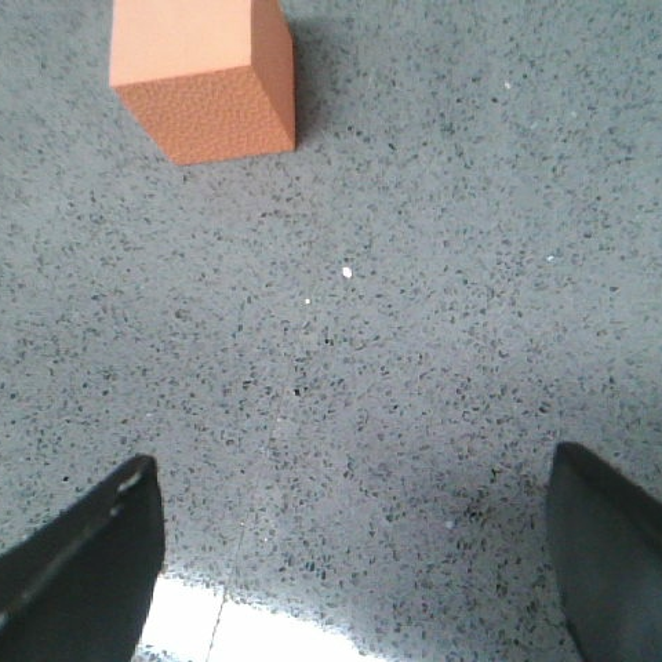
For the TCP to aim directly at the orange cube near (200, 68), the required in-plane correction is 6cm to the left and 7cm up.
Ignoring sideways offset, the orange cube near (200, 68) is ahead of the fingertips along the gripper's axis by 18cm.
